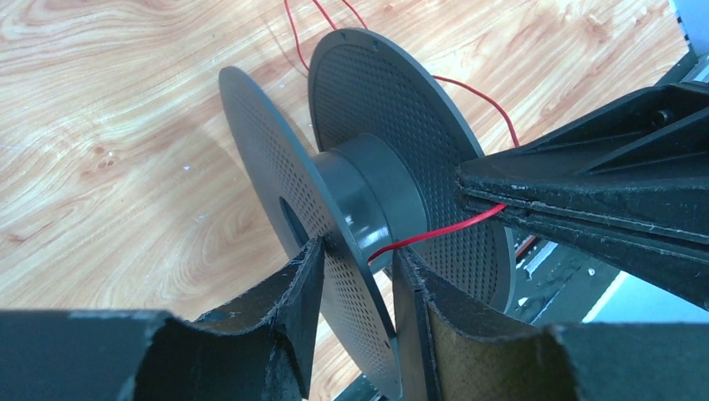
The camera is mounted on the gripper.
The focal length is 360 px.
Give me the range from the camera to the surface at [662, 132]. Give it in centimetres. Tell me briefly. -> 10.9 cm or so.
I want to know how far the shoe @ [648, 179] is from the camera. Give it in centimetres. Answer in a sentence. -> This image doesn't seem to have a shoe in it.
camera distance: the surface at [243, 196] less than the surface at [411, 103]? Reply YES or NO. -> NO.
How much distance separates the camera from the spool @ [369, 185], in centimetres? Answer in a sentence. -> Its depth is about 17.2 cm.
